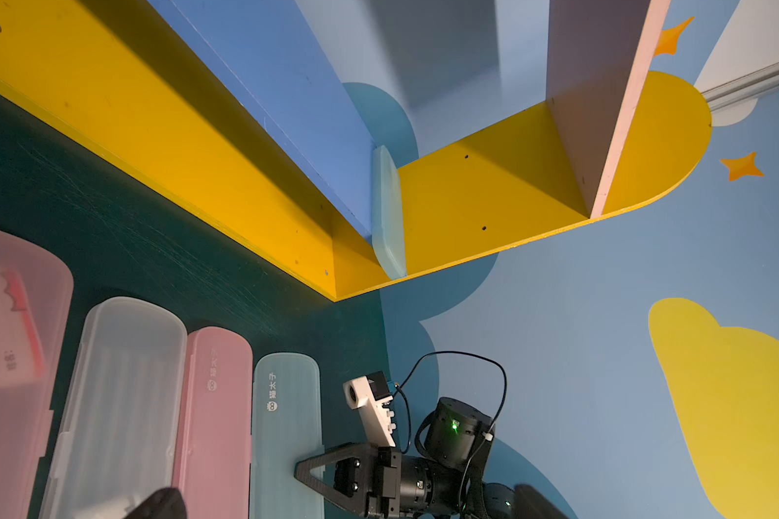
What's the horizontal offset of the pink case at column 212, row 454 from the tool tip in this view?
121 mm left.
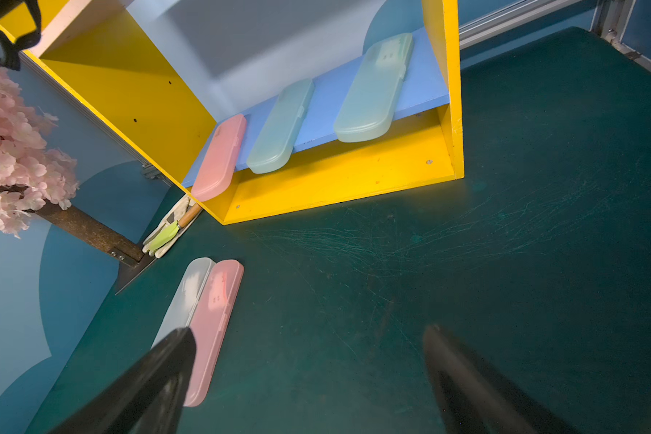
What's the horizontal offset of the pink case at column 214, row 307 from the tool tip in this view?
169 mm left.
